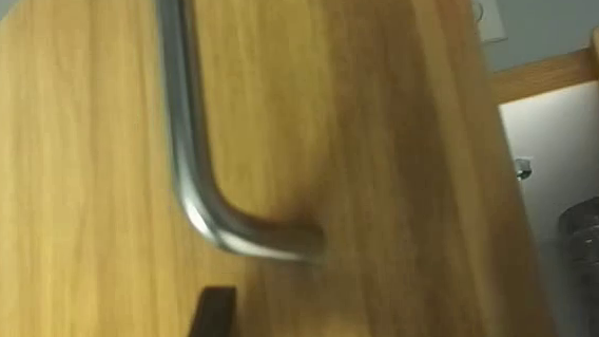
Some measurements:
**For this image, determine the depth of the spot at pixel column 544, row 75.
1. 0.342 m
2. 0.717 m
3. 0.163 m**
1

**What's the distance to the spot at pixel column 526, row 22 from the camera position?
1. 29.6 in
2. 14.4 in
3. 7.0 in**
1

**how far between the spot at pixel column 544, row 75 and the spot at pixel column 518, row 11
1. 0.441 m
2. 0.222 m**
1

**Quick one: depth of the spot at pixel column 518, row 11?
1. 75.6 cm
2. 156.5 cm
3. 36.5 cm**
1

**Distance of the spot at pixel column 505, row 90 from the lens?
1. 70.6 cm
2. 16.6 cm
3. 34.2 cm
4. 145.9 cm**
3

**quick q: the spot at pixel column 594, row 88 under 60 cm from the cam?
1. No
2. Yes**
2

